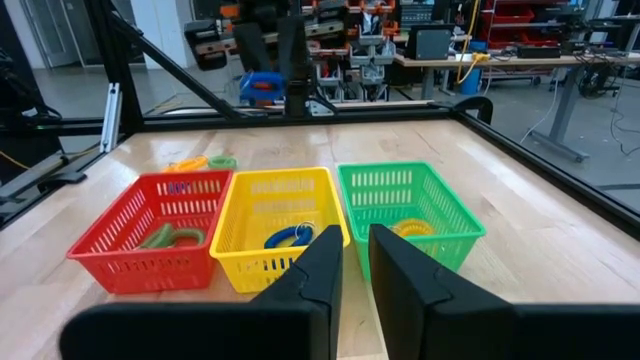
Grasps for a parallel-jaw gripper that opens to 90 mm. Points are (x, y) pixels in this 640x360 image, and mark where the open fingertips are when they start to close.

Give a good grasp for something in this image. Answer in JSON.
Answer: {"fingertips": [[395, 225], [416, 250]]}

